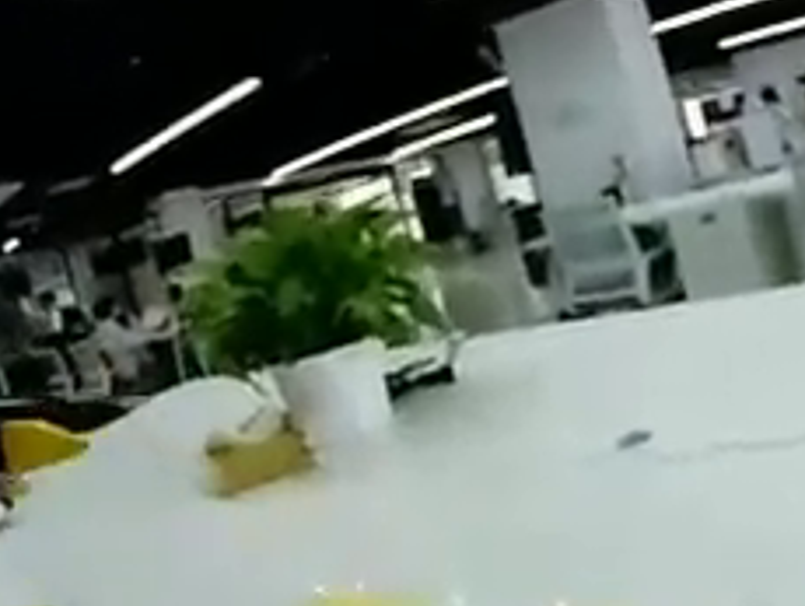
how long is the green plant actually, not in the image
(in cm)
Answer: It measures roughly 34.5 centimetres.
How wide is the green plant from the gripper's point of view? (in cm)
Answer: About 18.4 centimetres.
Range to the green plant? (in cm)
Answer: Roughly 91.9 centimetres from the viewpoint.
